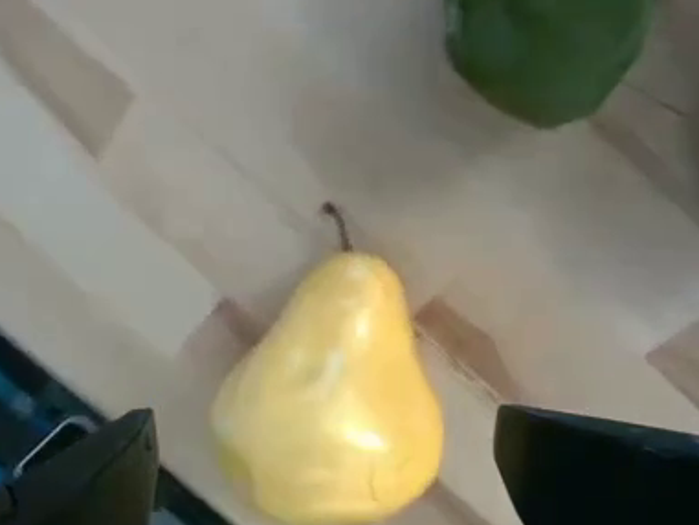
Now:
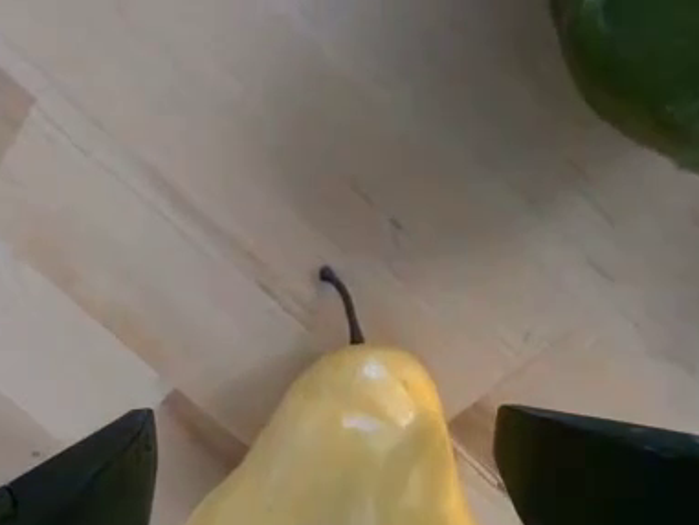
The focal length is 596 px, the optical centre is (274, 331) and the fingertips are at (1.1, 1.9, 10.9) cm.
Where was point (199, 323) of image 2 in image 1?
[242, 248]
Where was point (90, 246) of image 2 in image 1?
[171, 196]
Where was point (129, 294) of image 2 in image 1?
[196, 229]
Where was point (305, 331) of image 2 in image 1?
[313, 249]
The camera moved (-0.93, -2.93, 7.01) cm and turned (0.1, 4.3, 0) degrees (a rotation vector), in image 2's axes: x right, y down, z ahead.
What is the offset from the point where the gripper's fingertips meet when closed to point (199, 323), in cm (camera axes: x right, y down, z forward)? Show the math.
Same point in image 1: (242, 248)
Lens distortion: small
Without the rotation = (242, 248) rotated by (-0.1, -4.3, 0) degrees = (197, 248)
Parallax in y = 248 - 323 = -75 px
Pixels from centre = 248 - 331 = -83 px
Depth = (focal length * move down - pixels from centre * move ahead) / parallax = (596 * (-2.93) - (-83) * 7.01) / (-75) = (-1746.28 - (-581.83)) / (-75) = -1164.45 / (-75) = 15.5 cm
Right of the camera = (x - centre x) * depth / focal length = (199 - 274) * 15.5 / 596 = -2.0 cm
Down from the camera = (y - centre y) * depth / focal length = (323 - 331) * 15.5 / 596 = -0.2 cm
Offset = (right, down, depth) - fingertips = (-2.0, -0.2, 15.5) - (1.1, 1.9, 10.9) = (-3.1, -2.1, 4.6) cm
If I closed now, would that point be between the fingertips? no
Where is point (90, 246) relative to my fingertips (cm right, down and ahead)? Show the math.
Same point in image 1: (171, 196)
Lens distortion: small
Without the rotation = (171, 196) rotated by (-0.1, -4.3, 0) degrees = (124, 195)
Parallax in y = 195 - 246 = -51 px
Pixels from centre = 195 - 331 = -136 px
Depth = (focal length * move down - pixels from centre * move ahead) / parallax = (596 * (-2.93) - (-136) * 7.01) / (-51) = (-1746.28 - (-953.36)) / (-51) = -792.92 / (-51) = 15.5 cm
Right of the camera = (x - centre x) * depth / focal length = (90 - 274) * 15.5 / 596 = -4.8 cm
Down from the camera = (y - centre y) * depth / focal length = (246 - 331) * 15.5 / 596 = -2.2 cm
Offset = (right, down, depth) - fingertips = (-4.8, -2.2, 15.5) - (1.1, 1.9, 10.9) = (-5.9, -4.1, 4.6) cm
If I closed now, would that point be between the fingertips? no
